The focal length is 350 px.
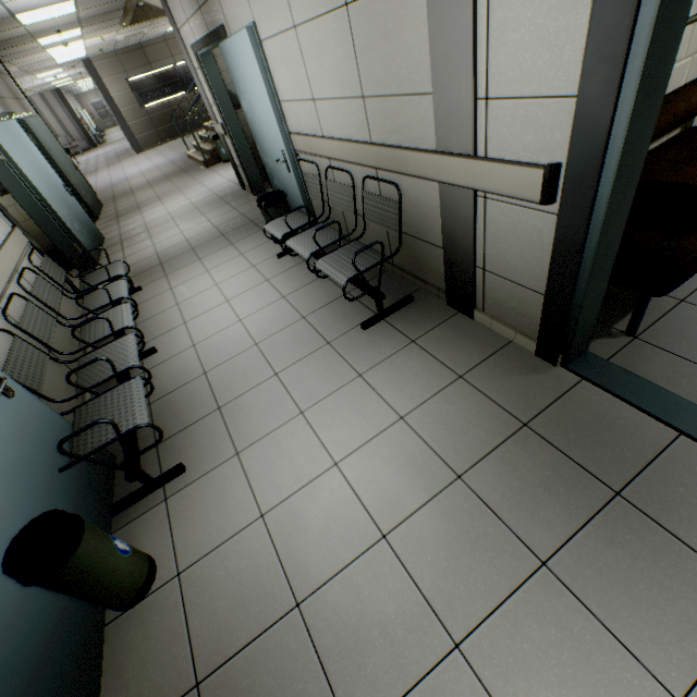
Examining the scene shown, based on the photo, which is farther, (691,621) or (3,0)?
(3,0)

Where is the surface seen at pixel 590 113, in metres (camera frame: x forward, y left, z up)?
(1.36, -0.94, 0.91)

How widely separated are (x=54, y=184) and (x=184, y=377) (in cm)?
514

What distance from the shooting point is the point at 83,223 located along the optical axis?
6008 millimetres

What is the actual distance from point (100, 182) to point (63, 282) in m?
11.2

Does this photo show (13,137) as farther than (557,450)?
Yes

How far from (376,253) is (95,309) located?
2784 millimetres

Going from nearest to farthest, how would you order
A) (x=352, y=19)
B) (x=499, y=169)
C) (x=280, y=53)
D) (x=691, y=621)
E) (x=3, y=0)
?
(x=691, y=621) < (x=499, y=169) < (x=352, y=19) < (x=280, y=53) < (x=3, y=0)

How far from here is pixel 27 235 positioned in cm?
388

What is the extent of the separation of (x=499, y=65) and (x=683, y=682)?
8.19ft

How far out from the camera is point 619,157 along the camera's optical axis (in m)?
1.37

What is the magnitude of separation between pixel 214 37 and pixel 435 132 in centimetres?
389

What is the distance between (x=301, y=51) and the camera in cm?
286

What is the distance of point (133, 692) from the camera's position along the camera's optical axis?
154 centimetres

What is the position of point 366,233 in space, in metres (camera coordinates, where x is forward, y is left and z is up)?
(3.54, -0.18, 1.17)

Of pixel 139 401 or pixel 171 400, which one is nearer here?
pixel 139 401

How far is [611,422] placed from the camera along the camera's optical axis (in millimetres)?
1882

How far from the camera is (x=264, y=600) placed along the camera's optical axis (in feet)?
5.48

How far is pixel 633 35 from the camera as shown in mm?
1158

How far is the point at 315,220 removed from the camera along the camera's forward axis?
12.2 feet

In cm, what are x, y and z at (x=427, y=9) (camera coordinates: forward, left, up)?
(171, -39, 166)

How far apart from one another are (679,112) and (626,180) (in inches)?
70.1

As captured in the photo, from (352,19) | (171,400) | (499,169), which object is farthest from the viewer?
(171,400)
